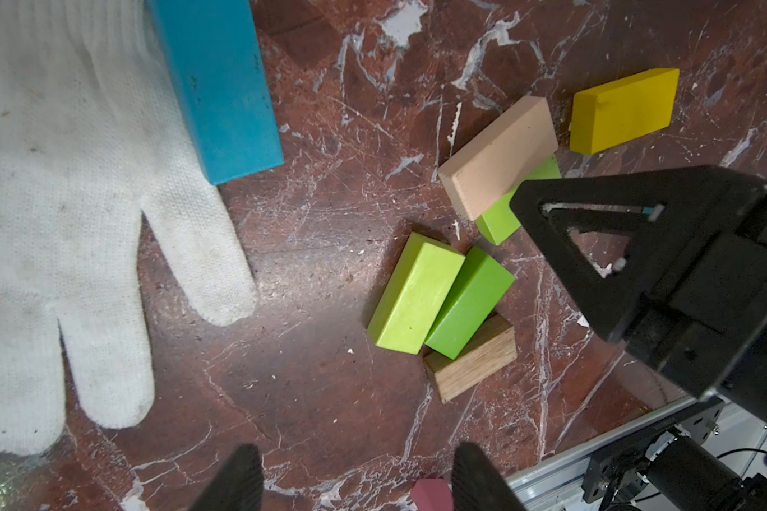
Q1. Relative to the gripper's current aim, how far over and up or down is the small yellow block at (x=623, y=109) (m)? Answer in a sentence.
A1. The move is 0.144 metres to the right and 0.059 metres up.

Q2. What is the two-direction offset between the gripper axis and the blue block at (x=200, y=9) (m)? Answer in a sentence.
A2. In the tool frame, pointing the fingers straight at the blue block at (x=200, y=9) calls for a shift of 0.050 metres to the left and 0.098 metres up.

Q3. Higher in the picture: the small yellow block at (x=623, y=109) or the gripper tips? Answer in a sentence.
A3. In the picture, the small yellow block at (x=623, y=109) appears higher than the gripper tips.

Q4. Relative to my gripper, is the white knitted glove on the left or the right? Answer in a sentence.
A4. For the white knitted glove, it's left.

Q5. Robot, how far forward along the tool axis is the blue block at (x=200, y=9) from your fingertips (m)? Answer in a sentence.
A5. It's 0.077 metres.

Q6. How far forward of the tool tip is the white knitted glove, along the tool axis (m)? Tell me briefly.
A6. 0.062 metres forward.

